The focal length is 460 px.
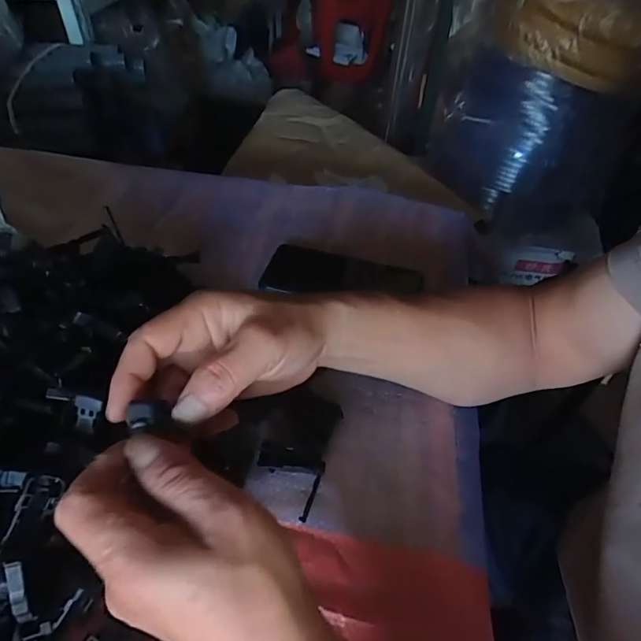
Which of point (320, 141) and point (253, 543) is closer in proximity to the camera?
point (253, 543)

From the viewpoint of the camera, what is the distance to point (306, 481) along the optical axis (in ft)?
1.11

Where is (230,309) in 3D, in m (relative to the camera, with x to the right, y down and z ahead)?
(-0.051, -0.006, 0.260)

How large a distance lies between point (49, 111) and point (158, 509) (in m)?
0.81

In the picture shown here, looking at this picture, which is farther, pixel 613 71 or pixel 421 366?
pixel 613 71

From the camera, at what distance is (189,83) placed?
1.18 metres

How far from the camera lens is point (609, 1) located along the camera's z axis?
2.258ft

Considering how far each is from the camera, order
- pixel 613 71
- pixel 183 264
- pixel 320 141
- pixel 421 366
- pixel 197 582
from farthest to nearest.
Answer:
1. pixel 320 141
2. pixel 613 71
3. pixel 183 264
4. pixel 421 366
5. pixel 197 582

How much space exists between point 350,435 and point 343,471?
3.0 cm

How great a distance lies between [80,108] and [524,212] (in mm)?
853

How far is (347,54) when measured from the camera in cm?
245.2

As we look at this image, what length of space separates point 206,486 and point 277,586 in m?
0.05

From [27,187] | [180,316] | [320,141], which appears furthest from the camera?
[320,141]

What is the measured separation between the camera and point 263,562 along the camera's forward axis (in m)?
0.19

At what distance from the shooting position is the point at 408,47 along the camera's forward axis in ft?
3.62

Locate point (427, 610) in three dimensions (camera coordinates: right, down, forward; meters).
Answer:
(0.067, 0.181, 0.286)

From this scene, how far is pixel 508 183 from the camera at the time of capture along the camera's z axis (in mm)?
919

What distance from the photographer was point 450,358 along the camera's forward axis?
1.142 feet

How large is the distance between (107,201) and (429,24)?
0.88 metres

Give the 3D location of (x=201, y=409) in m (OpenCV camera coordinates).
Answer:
(-0.063, 0.046, 0.240)

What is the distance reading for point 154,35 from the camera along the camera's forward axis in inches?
47.62

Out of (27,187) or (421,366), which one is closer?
(421,366)

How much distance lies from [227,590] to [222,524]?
2.4cm
